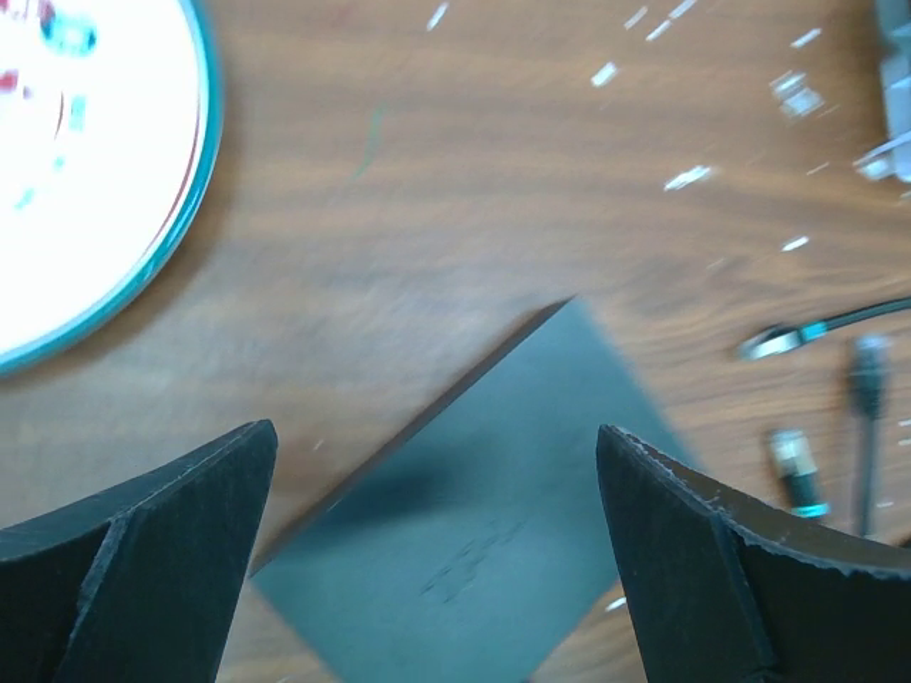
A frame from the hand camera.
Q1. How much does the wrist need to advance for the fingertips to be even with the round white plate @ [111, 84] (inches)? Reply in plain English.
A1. Still 4.8 in.

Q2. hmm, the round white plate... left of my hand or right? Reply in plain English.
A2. Confirmed: left.

